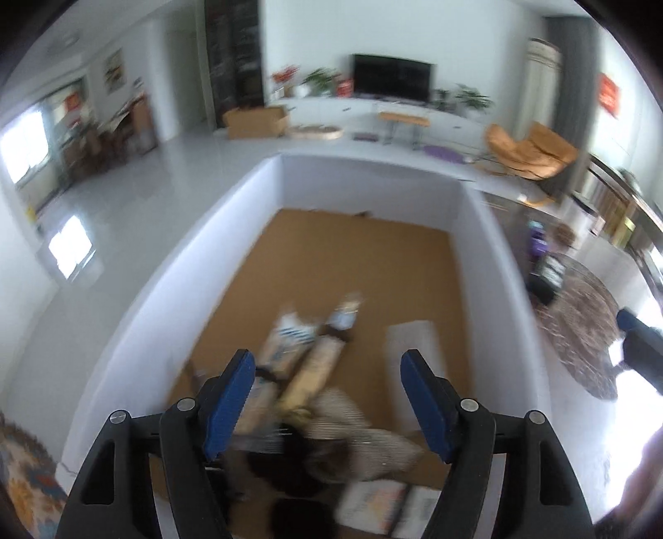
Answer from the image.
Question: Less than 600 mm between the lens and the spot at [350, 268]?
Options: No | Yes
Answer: Yes

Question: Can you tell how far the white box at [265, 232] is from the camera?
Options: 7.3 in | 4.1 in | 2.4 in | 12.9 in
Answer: 12.9 in

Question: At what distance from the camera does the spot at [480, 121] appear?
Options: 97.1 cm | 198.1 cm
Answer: 198.1 cm

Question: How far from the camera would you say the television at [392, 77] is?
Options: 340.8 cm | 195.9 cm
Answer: 195.9 cm

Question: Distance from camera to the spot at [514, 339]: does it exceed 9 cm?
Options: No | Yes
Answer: Yes

